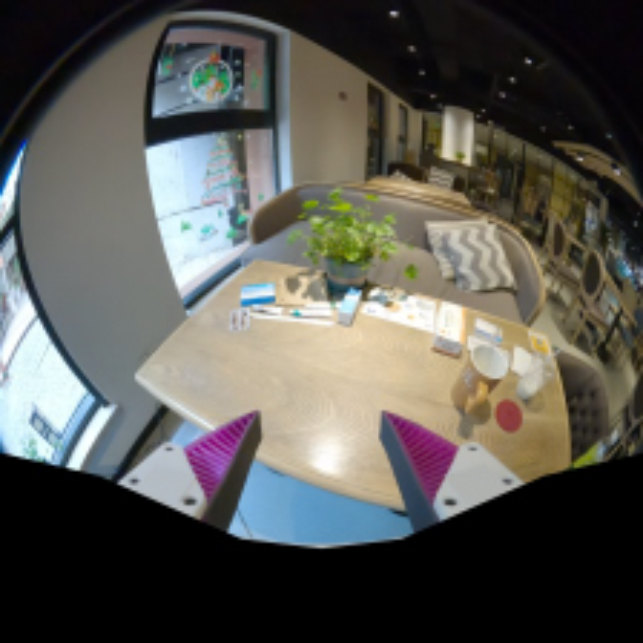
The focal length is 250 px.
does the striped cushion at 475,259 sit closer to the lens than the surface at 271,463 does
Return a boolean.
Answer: false
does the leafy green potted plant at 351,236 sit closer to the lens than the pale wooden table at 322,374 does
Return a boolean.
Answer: false
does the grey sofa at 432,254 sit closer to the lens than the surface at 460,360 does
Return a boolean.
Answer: false
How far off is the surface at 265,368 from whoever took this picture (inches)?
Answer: approximately 21.8 in
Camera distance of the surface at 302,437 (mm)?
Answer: approximately 433 mm
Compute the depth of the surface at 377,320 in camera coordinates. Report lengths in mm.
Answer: approximately 686 mm
